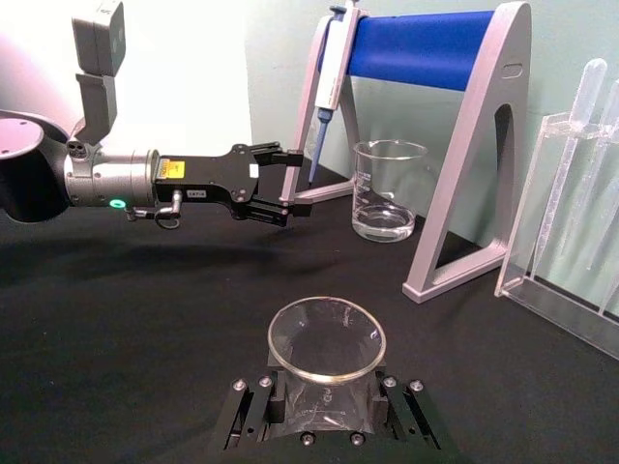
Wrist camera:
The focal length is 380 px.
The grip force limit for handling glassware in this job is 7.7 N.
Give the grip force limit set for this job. 7.7 N
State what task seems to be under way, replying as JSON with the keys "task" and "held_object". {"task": "handling glassware in a lab-style setup, possibly for moving or pouring liquid", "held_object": "empty glass beaker"}
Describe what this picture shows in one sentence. On a black surface, a gripper at the bottom edge holds an empty glass beaker, while another robot arm reaches toward a stand with a hanging pipette, near a beaker of clear liquid and a clear rack of tubes.
What is the distance between the camera and the spot at pixel [345, 387]? (Unit: inches) No need to be exact. Tell me briefly. Estimated at 5 inches.
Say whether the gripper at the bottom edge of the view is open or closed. Closed around a glass beaker
